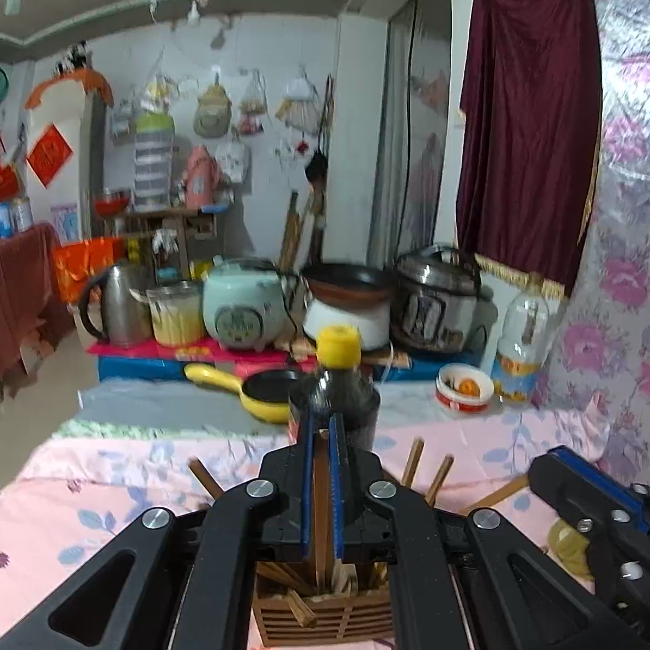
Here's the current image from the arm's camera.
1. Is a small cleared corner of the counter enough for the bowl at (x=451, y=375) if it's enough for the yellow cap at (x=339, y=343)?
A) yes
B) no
B
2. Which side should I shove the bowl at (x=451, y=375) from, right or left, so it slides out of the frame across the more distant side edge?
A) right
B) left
A
